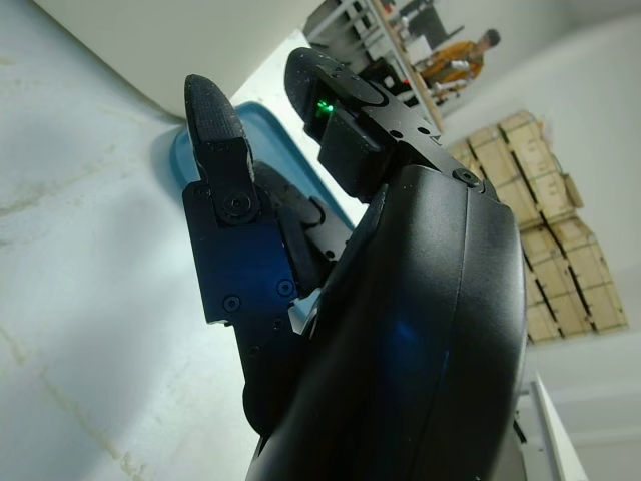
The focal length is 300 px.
Question: I'm trying to figure out if the spot at pixel <78, 77> or the spot at pixel <612, 269> is closer to the camera. Which?
Answer: the spot at pixel <78, 77>

Question: Give the depth of the spot at pixel <495, 28> relative to the camera.
Answer: 338 cm

Question: Which of these two is further from the camera: the spot at pixel <590, 263>, the spot at pixel <22, 208>?
Answer: the spot at pixel <590, 263>

Question: depth from camera for the spot at pixel <435, 44>
Answer: 354 cm

